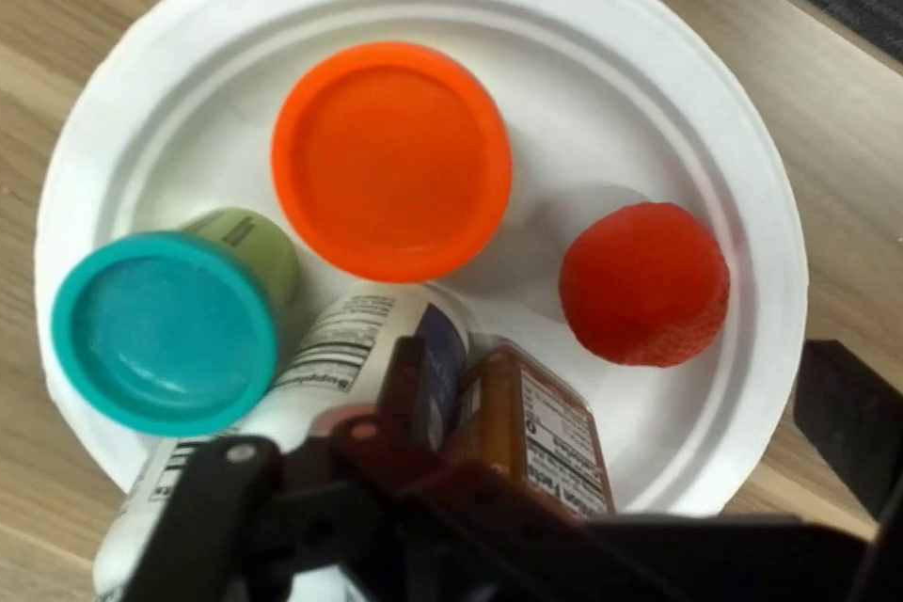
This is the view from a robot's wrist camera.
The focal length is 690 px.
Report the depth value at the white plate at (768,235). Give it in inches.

Estimated at 7.3 in.

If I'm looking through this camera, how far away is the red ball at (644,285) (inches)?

I'd estimate 6.8 in.

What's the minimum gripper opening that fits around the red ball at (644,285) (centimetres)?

Around 4.4 cm across.

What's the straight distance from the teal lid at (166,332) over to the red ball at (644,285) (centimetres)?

11.6 cm

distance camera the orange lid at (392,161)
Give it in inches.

5.6 in.

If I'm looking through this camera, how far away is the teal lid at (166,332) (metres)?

0.161 m from the camera.

